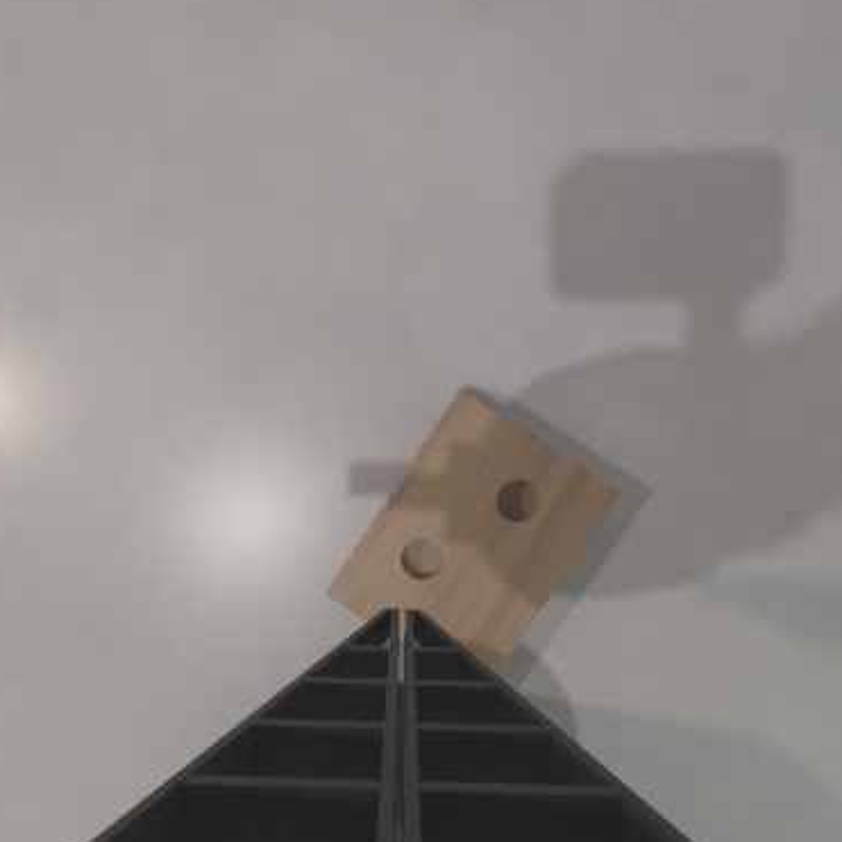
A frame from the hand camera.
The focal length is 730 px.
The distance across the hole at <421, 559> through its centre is 1.2 centimetres.
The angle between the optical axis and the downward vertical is 2 degrees.
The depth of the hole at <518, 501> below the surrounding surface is 0.7 centimetres.
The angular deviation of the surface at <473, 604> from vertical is 90 degrees.
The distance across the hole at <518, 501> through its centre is 1.3 centimetres.
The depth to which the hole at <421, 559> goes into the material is 0.6 centimetres.
